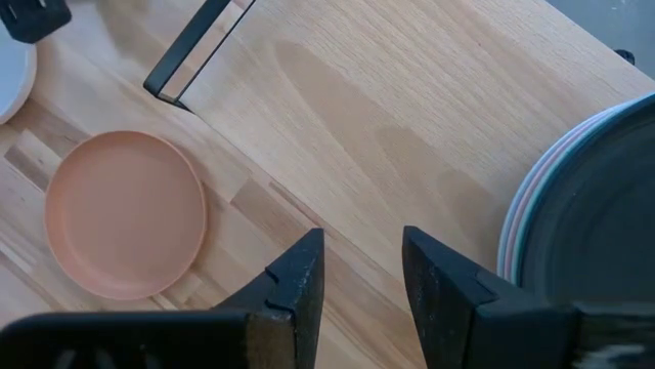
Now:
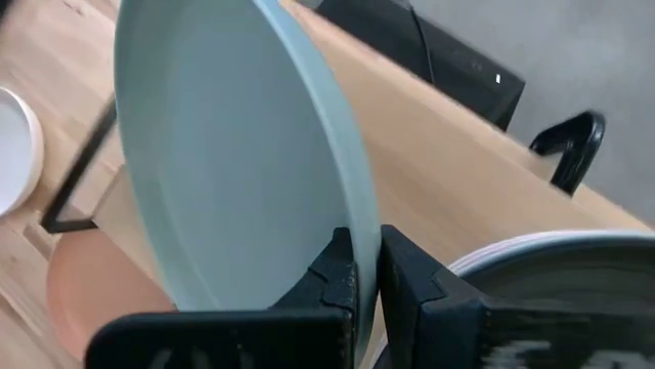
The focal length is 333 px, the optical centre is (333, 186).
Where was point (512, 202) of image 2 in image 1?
[609, 85]
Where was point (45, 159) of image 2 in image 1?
[37, 72]
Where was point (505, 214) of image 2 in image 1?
[603, 96]
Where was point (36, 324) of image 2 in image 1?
[22, 259]
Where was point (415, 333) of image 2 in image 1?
on the gripper
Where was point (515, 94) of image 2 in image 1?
hidden
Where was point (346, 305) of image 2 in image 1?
on the gripper
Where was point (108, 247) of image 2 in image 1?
[121, 172]
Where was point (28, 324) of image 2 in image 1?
[11, 259]
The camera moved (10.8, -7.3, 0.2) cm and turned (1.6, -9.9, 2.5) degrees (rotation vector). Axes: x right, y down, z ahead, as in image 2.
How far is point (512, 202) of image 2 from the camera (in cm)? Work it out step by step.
In image 1: (609, 85)
Lens distortion: small
Corrected for the turn = (609, 85) rotated by (-1.6, 9.9, -2.5) degrees = (714, 62)
Disparity in x = 714 − 512 = 202 px
Pixels from centre = 714 − 333 = 381 px
Depth = (focal length × move right − pixels from centre × move ahead) / disparity = (333 × 10.8 − 381 × 0.2) / 202 = (3596.4 − 76.2) / 202 = 3520.2 / 202 = 17.4 cm
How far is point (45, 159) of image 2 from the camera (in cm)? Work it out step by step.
In image 1: (37, 72)
Lens distortion: small
Corrected for the turn = (37, 72) rotated by (-1.6, 9.9, -2.5) degrees = (125, 106)
Disparity in x = 125 − 45 = 80 px
Pixels from centre = 125 − 333 = -208 px
Depth = (focal length × move right − pixels from centre × move ahead) / disparity = (333 × 10.8 − (-208) × 0.2) / 80 = (3596.4 − (-41.6)) / 80 = 3638 / 80 = 45.5 cm
